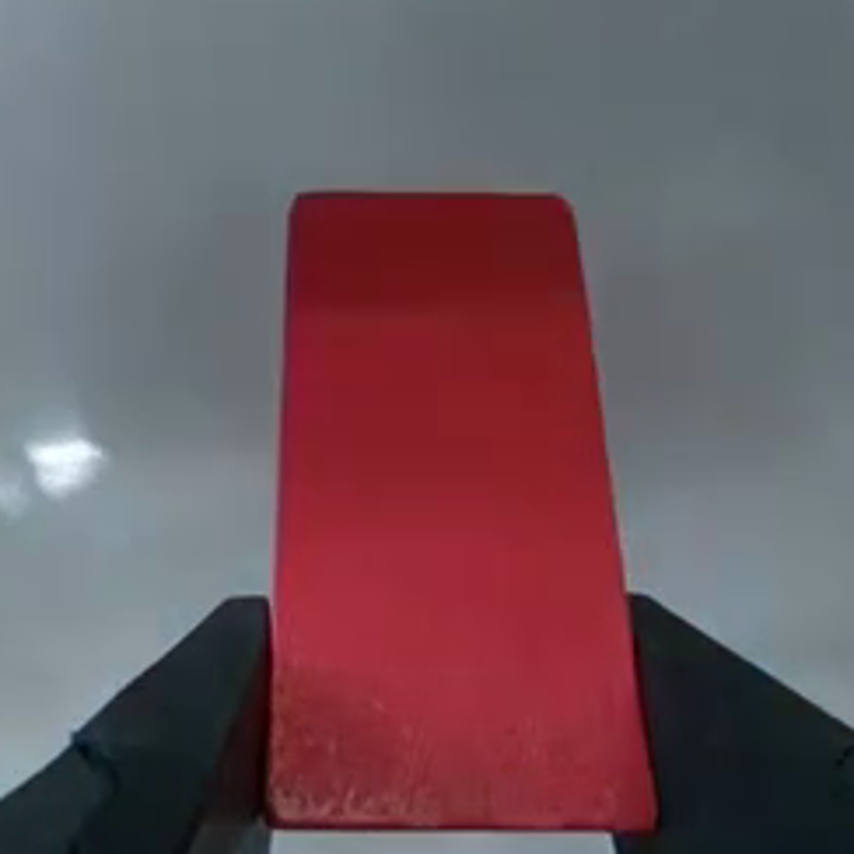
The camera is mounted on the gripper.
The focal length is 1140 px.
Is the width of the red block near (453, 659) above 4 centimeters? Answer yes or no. No.
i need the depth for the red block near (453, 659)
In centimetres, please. 9.1 centimeters.
